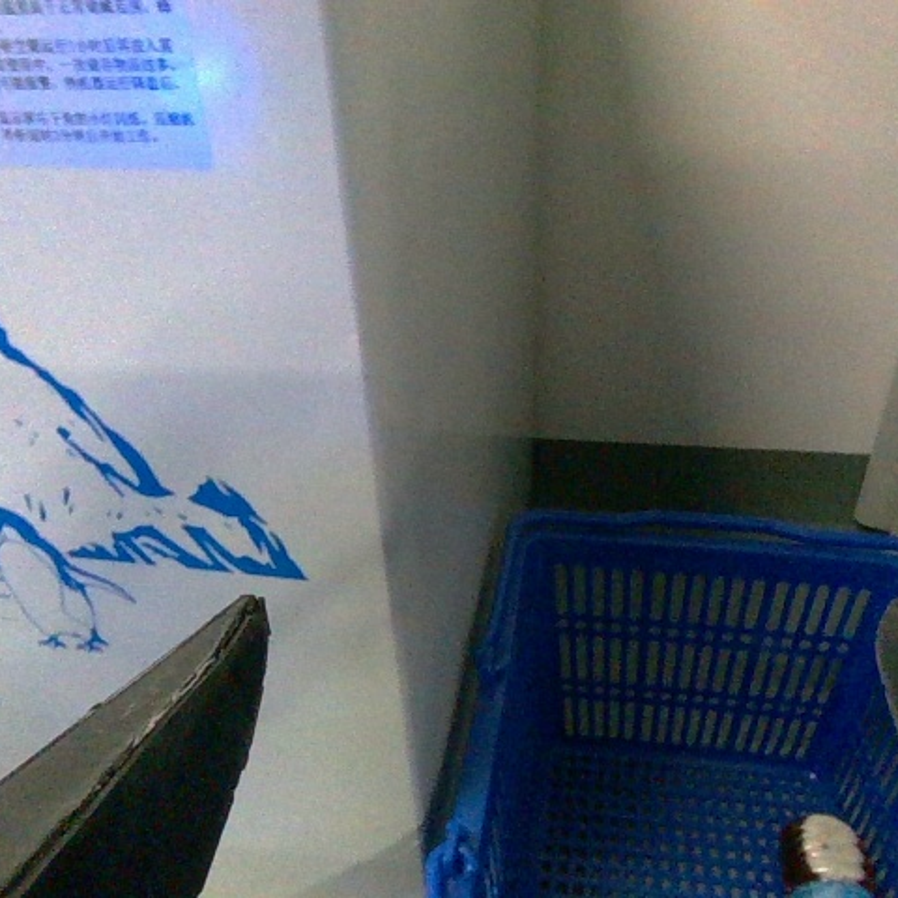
[INFO] the penguin near (x=49, y=588) lateral position vs fingertips: left: 200 mm
[INFO] TCP to the penguin near (x=49, y=588) along tool axis: 164 mm
